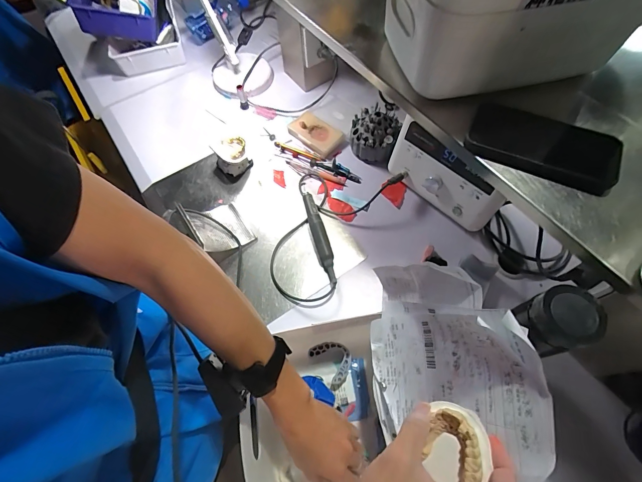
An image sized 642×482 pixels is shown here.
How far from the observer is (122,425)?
0.25m

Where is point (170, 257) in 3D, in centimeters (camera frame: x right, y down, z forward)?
(-12.9, 1.4, 28.3)

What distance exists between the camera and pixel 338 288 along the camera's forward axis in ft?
1.94

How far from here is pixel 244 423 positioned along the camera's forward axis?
0.39 meters

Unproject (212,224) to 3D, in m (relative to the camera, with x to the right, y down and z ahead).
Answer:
(-0.204, -0.032, 0.623)

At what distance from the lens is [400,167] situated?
655mm

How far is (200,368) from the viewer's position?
0.37 m

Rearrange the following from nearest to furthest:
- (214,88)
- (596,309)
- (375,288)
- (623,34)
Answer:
(596,309) → (623,34) → (375,288) → (214,88)

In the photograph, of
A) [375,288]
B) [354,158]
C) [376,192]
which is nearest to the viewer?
[375,288]

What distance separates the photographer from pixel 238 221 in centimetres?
64.7

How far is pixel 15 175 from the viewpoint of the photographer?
0.20 metres

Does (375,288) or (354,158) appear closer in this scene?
(375,288)

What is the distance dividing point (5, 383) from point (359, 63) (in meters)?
0.52

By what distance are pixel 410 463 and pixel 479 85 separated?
0.42m

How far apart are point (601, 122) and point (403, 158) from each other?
0.968 feet

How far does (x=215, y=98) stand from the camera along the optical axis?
83.1 centimetres

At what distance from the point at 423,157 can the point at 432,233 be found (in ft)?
0.46

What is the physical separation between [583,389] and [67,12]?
157.8cm

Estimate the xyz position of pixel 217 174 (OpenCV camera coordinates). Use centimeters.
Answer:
(-22.8, -14.6, 73.1)

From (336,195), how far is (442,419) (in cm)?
47.2

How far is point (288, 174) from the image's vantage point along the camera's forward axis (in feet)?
2.32

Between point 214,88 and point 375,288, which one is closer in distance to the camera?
point 375,288

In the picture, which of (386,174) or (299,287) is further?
(386,174)
